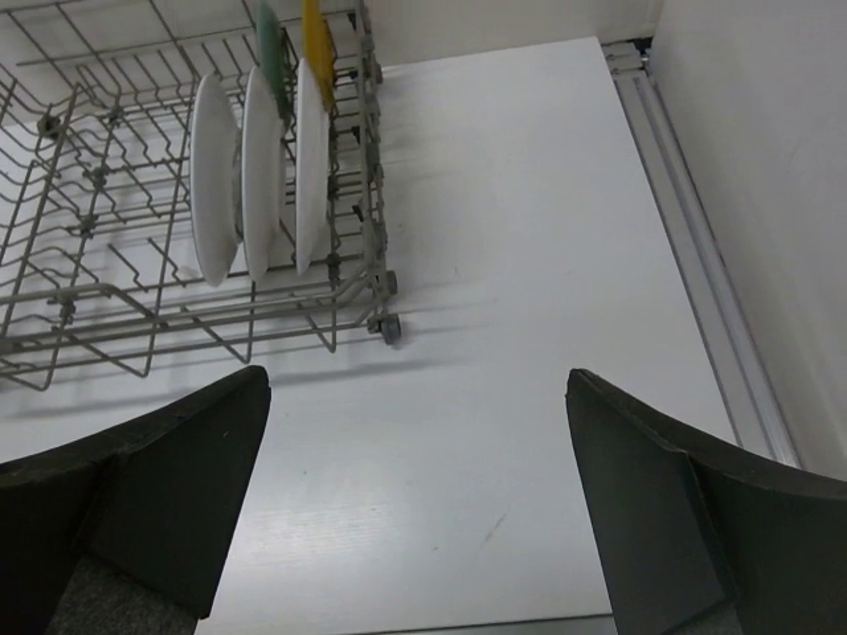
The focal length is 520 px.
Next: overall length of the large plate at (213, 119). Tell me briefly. Approximately 17.9 centimeters.
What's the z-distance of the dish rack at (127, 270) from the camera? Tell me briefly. Estimated at 61.7 centimeters.
